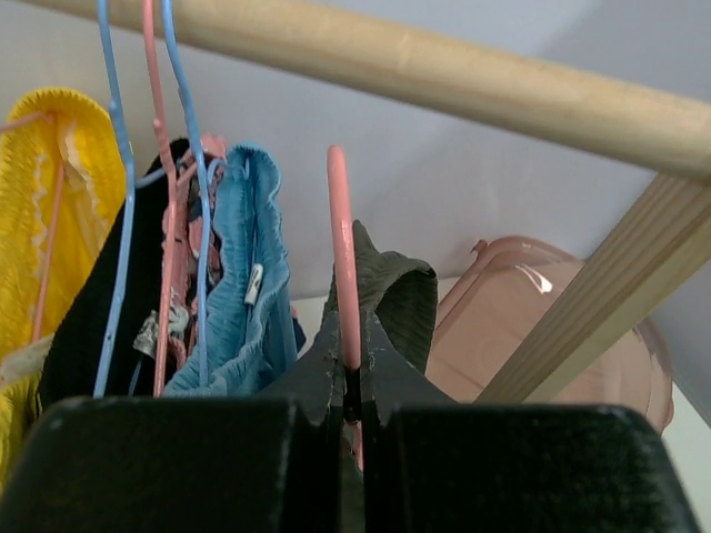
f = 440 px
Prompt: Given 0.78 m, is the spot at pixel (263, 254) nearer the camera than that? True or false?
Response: true

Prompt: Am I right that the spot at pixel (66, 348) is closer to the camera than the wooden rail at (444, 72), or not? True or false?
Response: false

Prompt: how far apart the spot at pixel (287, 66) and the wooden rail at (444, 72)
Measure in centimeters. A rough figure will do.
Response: 6 cm

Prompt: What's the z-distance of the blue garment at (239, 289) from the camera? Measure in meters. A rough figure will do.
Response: 0.32 m

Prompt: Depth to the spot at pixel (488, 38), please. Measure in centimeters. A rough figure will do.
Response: 49 cm

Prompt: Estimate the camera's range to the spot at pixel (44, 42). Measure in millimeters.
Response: 373 mm

